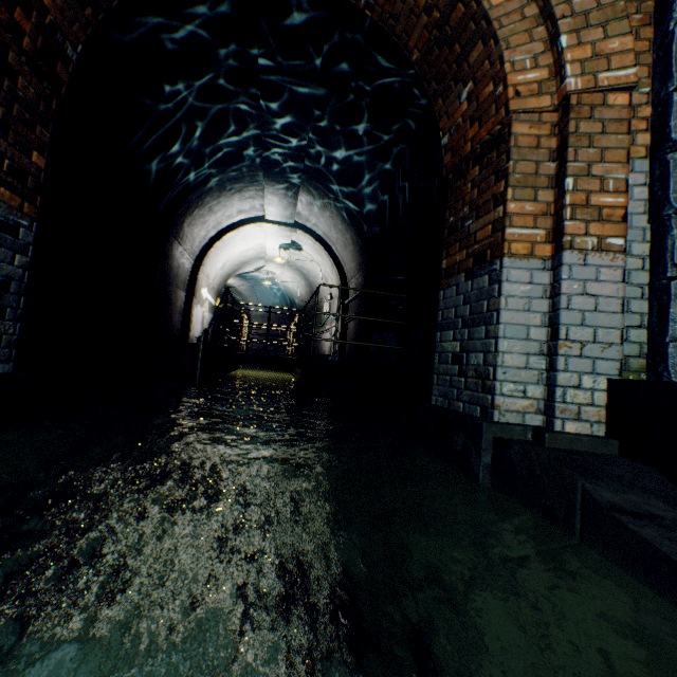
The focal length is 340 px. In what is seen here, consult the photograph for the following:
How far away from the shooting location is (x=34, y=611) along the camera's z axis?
1.06 meters

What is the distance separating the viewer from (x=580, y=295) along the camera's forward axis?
2053mm

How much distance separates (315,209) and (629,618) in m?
8.83

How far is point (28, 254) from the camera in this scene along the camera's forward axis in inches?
95.1

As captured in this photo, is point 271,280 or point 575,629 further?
point 271,280

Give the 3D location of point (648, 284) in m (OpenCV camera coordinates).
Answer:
(1.93, -0.34, 2.11)

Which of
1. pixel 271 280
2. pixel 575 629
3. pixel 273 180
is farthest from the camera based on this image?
pixel 271 280

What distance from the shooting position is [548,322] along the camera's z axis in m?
2.19

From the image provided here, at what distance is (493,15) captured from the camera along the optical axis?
236 centimetres

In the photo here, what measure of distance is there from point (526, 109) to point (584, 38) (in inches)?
19.0

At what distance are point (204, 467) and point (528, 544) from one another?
211 centimetres

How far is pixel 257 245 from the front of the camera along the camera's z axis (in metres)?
12.2

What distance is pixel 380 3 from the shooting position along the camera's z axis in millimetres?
2957

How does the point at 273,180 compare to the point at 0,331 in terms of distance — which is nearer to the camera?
the point at 0,331

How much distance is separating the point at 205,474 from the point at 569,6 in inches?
155

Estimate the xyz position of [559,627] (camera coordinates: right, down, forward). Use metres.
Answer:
(0.66, 0.86, 1.01)

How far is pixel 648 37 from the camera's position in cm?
224

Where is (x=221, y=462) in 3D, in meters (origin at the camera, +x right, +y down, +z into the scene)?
(-0.92, 0.97, 2.65)

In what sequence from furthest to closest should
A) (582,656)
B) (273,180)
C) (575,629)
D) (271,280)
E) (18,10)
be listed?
(271,280)
(273,180)
(18,10)
(575,629)
(582,656)

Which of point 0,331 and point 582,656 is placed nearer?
point 582,656

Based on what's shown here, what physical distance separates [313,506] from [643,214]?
2.76 meters

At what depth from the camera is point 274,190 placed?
797cm

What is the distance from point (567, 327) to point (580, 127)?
1274 mm
